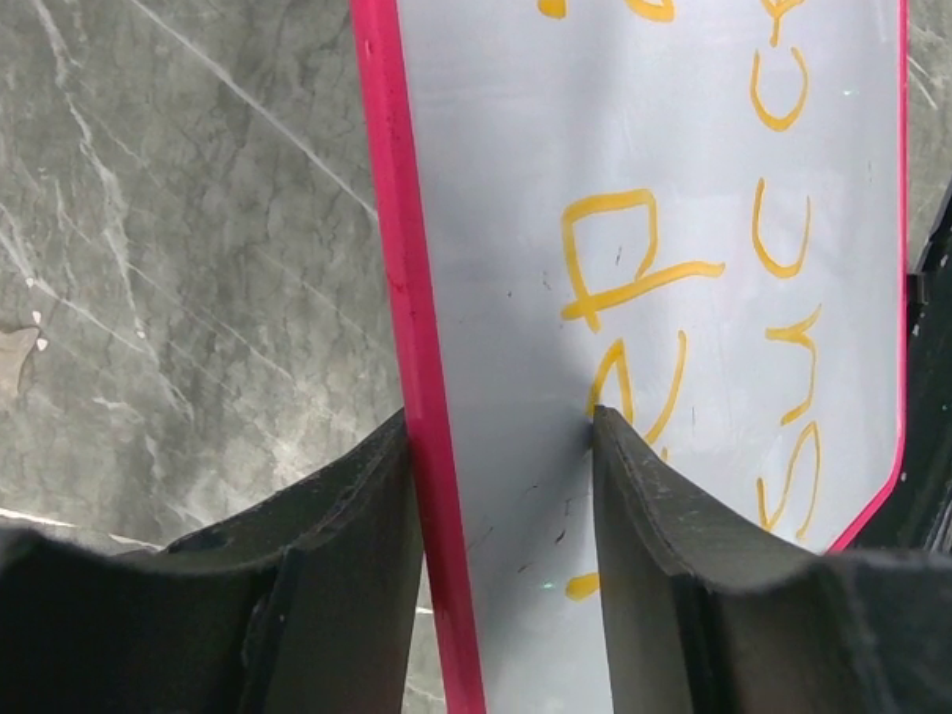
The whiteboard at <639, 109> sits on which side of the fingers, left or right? right
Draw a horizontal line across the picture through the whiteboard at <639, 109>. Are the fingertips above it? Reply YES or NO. NO
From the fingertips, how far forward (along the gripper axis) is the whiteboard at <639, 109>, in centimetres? 6.3 cm
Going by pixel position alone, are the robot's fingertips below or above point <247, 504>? above
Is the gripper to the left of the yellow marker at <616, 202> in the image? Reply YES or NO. YES
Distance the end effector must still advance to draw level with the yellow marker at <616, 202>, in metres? 0.043 m
